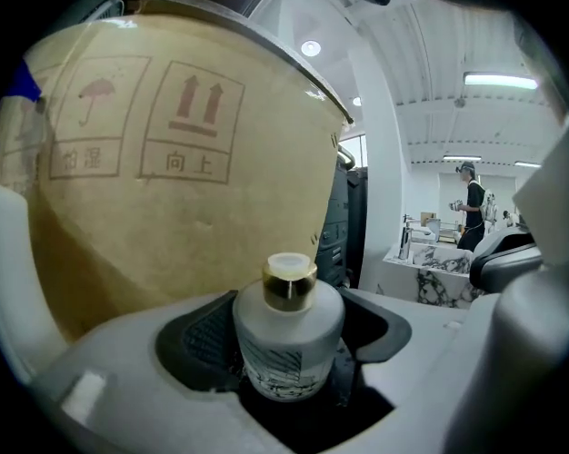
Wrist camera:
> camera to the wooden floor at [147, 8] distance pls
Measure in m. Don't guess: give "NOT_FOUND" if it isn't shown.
NOT_FOUND
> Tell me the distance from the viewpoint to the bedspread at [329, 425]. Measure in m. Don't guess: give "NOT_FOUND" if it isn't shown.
NOT_FOUND
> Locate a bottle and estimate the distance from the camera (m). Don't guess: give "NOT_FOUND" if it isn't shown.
[289, 345], 0.053 meters
